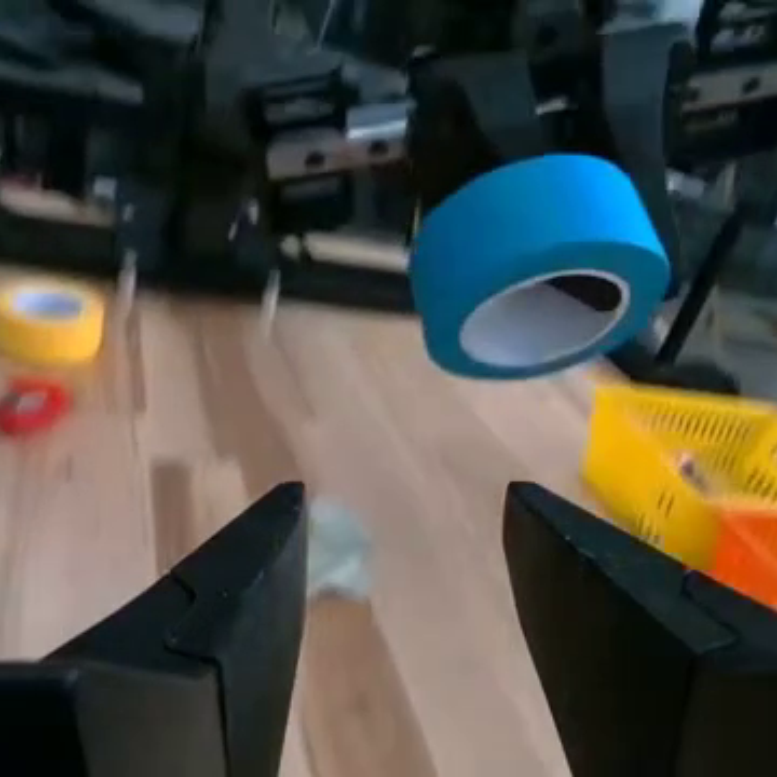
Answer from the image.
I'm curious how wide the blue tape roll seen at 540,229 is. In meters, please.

0.055 m

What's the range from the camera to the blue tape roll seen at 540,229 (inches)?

5.8 in

